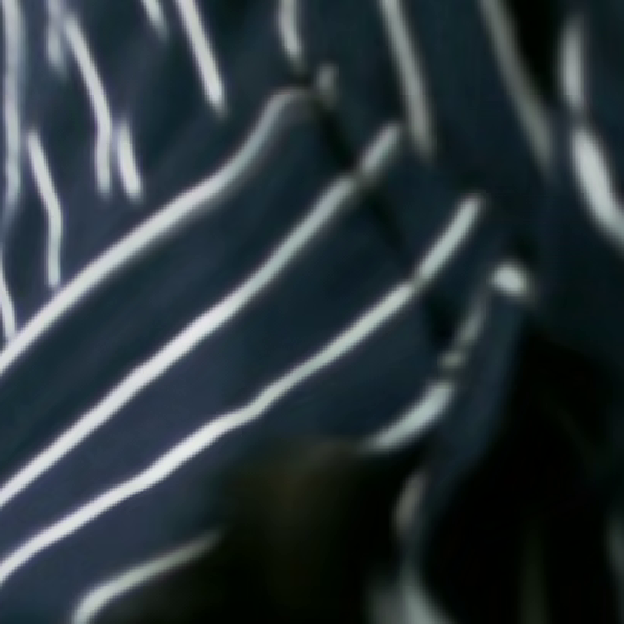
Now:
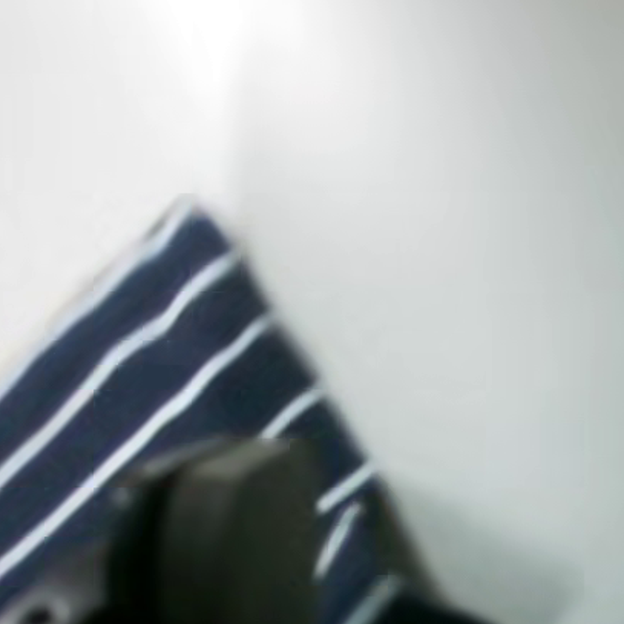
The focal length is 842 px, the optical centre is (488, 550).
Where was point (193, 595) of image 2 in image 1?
moved
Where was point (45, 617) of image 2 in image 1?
on the gripper
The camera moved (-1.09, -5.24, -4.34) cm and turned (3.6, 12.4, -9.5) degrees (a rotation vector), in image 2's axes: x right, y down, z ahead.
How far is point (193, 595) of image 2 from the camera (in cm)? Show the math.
In image 1: it moved, so can't triangulate
Estimated depth ~ 8.2 cm
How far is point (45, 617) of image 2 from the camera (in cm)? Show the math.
In image 1: it moves with the camera, so can't triangulate
Estimated depth ~ 7.9 cm
